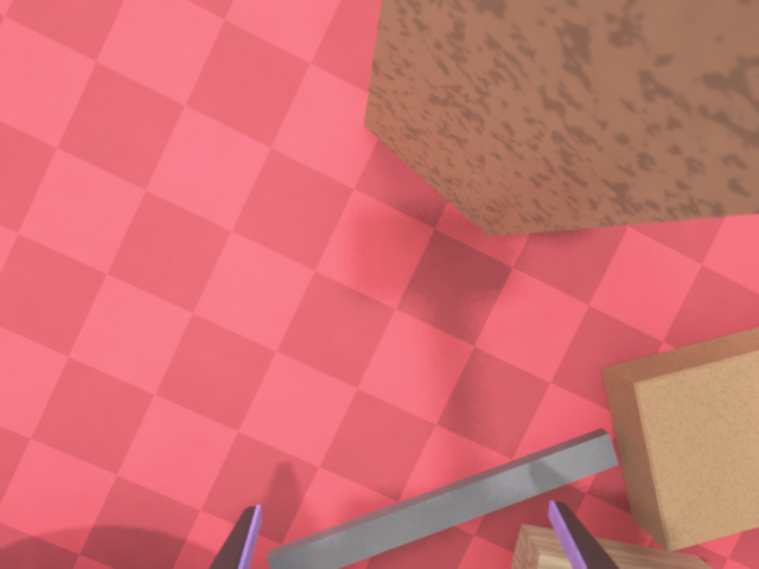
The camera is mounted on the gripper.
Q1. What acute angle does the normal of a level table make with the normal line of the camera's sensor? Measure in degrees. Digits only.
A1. 5

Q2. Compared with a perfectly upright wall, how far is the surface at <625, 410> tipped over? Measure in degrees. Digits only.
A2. 0

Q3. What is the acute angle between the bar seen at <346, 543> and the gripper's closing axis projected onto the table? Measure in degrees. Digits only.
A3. 19

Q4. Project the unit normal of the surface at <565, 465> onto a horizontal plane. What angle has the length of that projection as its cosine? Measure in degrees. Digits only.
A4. 90

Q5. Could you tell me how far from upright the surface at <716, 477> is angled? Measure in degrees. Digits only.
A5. 90

